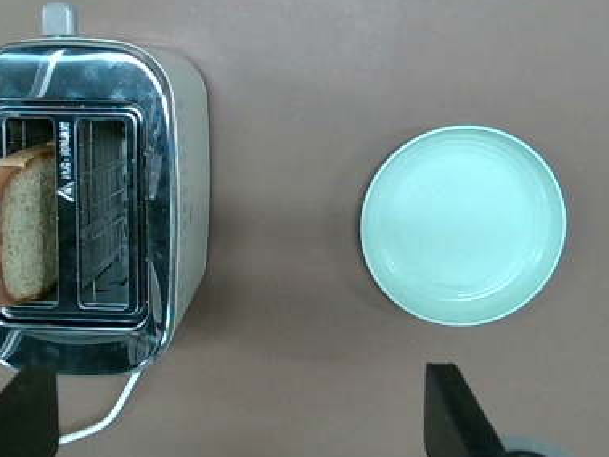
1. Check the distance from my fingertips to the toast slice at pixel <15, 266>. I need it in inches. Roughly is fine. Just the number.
12
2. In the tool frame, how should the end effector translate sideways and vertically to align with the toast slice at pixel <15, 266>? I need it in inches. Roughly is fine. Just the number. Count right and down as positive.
(-7, 2)
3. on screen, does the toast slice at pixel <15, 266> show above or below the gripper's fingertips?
above
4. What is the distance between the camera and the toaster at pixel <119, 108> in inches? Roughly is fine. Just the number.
17
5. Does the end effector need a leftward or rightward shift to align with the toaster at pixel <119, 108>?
left
